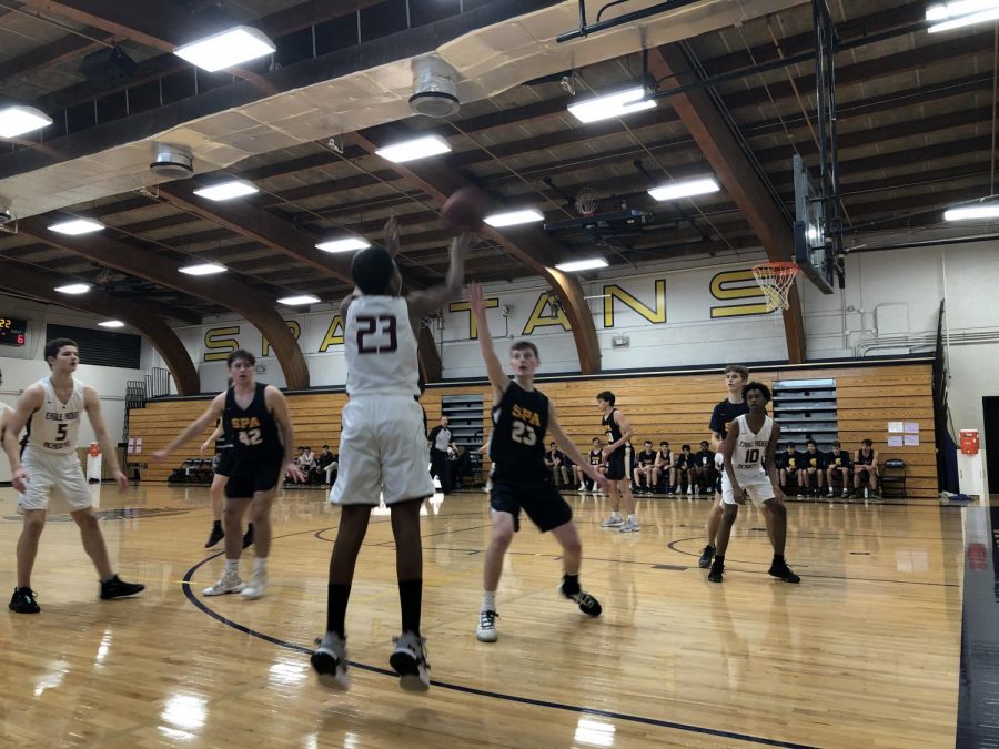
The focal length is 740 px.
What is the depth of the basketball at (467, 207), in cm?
341.8
